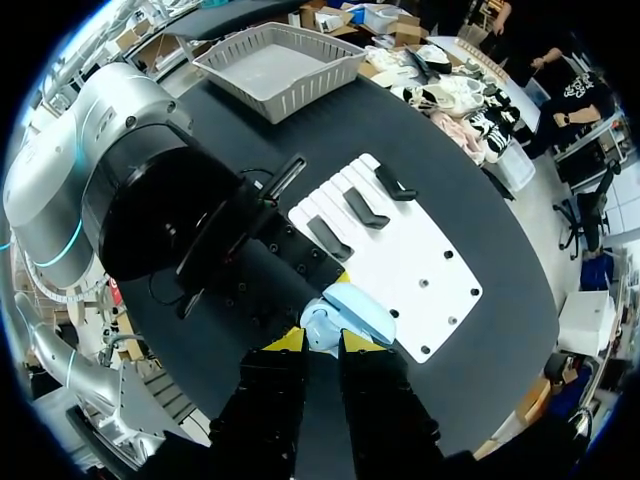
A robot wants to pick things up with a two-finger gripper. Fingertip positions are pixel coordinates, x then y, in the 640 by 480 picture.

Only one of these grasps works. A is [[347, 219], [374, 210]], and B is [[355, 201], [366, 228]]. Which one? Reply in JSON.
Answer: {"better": "A", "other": "too_narrow"}

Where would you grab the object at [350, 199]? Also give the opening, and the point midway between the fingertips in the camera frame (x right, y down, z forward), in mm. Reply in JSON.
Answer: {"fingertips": [[350, 223], [373, 203]], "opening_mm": 43, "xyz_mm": [51, -52, 281]}

